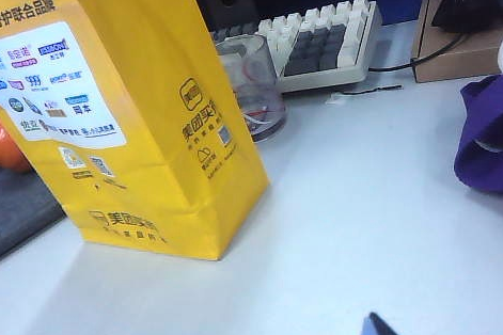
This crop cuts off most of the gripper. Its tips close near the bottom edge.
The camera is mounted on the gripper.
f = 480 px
[request] In 3D, how far are the fingertips from the bag at 93,62, in cm?
[reply] 21.8 centimetres
